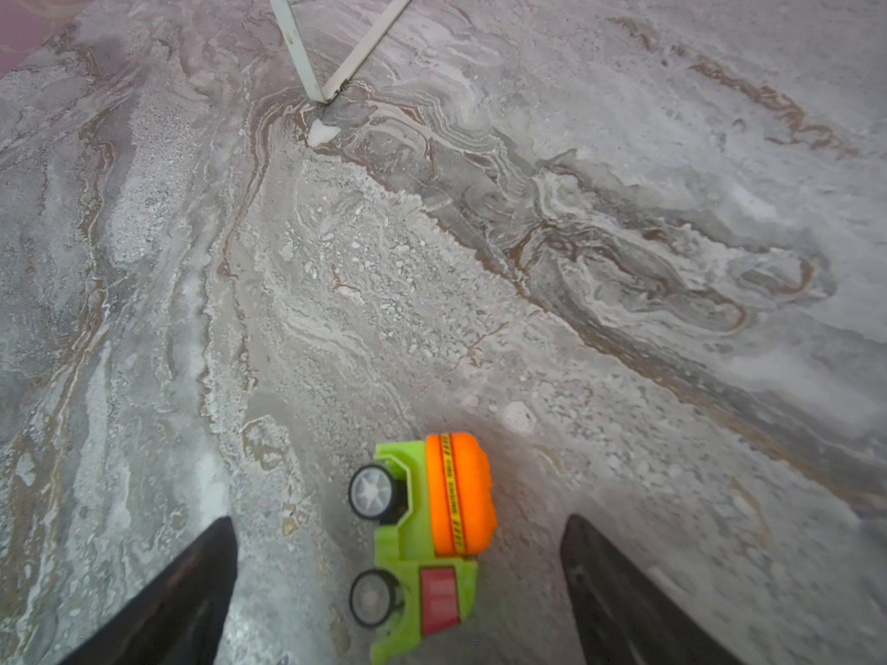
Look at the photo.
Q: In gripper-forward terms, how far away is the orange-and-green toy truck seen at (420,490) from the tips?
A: 0.009 meters
